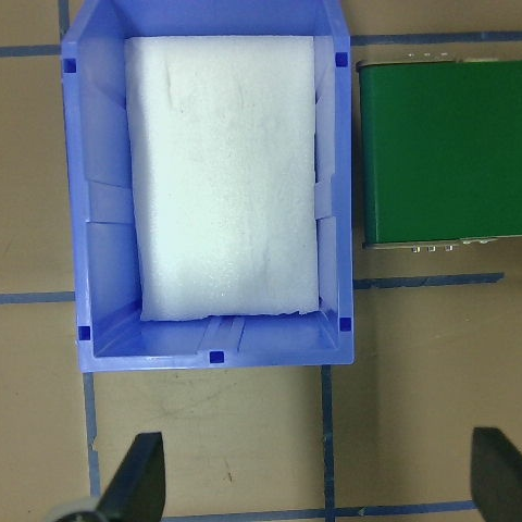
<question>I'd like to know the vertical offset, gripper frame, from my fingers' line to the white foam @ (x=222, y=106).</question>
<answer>up: 16.6 cm</answer>
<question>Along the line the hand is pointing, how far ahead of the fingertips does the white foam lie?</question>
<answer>approximately 32.2 cm</answer>
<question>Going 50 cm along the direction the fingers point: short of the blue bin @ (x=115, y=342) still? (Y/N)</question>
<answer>N</answer>
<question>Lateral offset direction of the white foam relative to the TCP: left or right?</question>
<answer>left</answer>
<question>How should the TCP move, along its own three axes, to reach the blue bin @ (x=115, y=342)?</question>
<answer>left: 14.2 cm; down: 3.4 cm; forward: 24.2 cm</answer>
